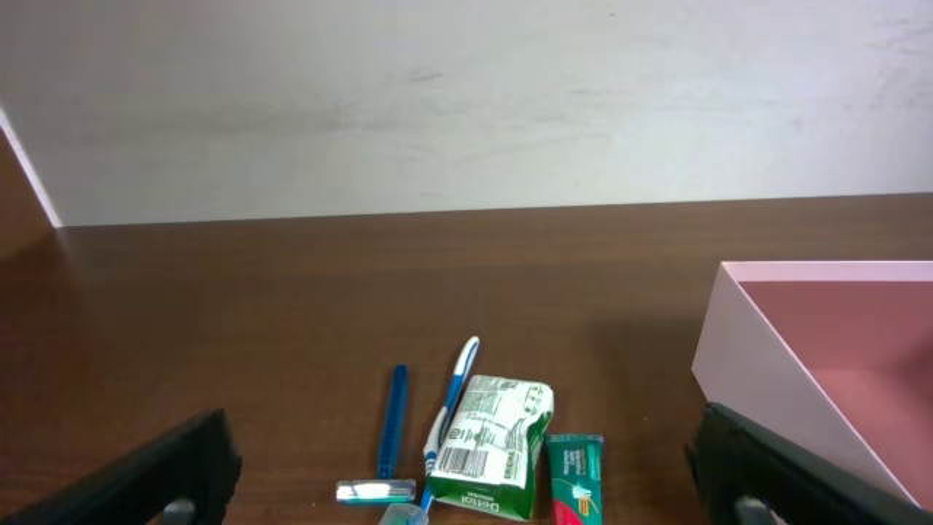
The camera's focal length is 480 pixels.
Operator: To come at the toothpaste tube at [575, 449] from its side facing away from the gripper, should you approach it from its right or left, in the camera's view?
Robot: right
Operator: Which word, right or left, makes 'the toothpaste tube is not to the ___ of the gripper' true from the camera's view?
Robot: left
